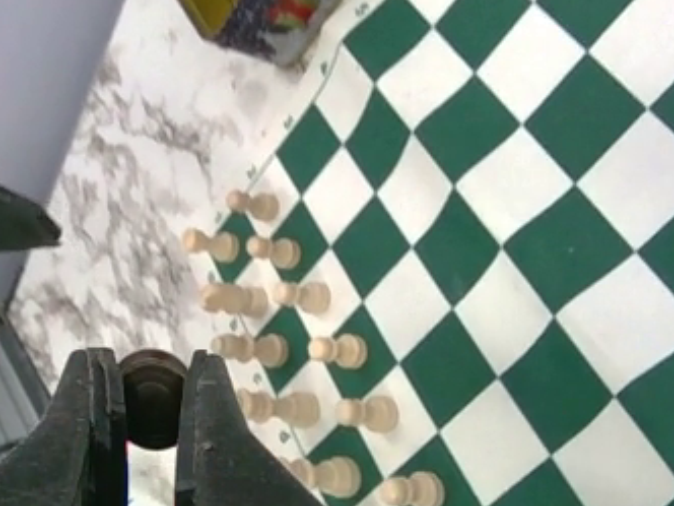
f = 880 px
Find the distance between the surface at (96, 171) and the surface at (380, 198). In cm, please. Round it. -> 29
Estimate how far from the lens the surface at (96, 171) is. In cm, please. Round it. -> 64
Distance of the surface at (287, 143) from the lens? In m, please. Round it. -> 0.48
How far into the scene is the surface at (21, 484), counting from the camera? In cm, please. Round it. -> 8
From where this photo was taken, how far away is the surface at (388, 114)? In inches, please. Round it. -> 17
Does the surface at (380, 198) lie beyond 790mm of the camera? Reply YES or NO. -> NO
